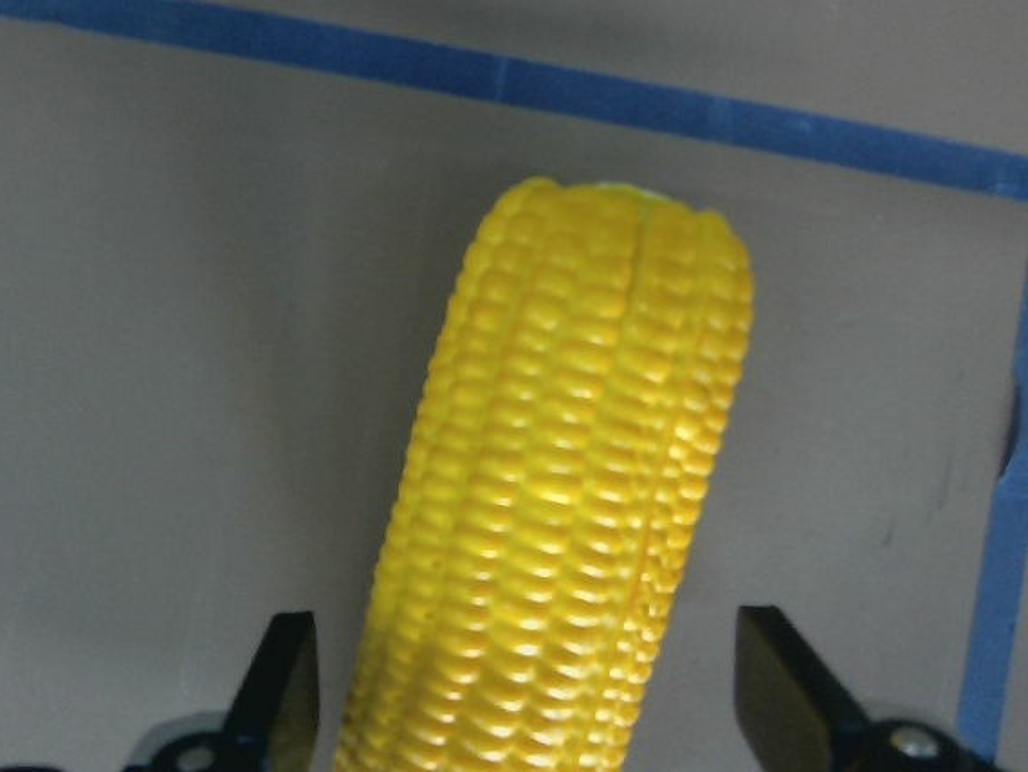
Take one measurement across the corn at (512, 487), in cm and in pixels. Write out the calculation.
True size ≈ 4.8 cm
Endpoints: (405, 456), (690, 538)
Size in the image = sqrt((690 - 405)^2 + (538 - 456)^2) = 297 px
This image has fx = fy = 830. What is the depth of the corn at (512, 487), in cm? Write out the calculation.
Depth = focal length * true size / size in the image = 830 * 4.8 / 297 = 13.4 cm
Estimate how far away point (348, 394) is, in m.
0.167
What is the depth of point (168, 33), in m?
0.165
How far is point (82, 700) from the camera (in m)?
0.163
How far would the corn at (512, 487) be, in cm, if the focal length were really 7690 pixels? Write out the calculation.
Depth = focal length * true size / size in the image = 7690 * 4.8 / 297 = 124.3 cm
